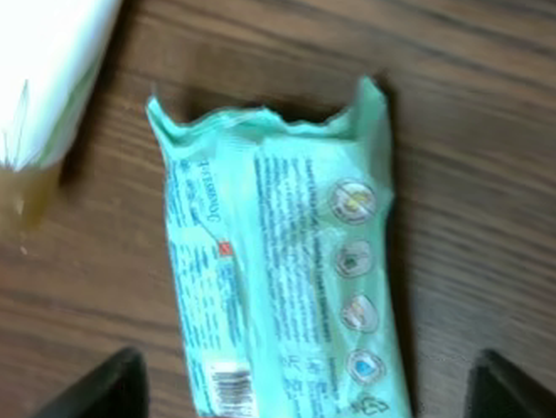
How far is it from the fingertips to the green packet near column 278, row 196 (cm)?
6.8
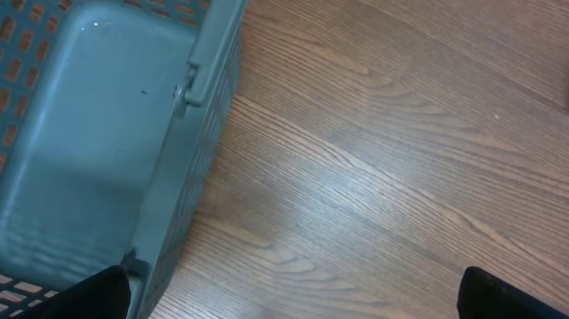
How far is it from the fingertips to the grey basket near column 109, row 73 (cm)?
43.1
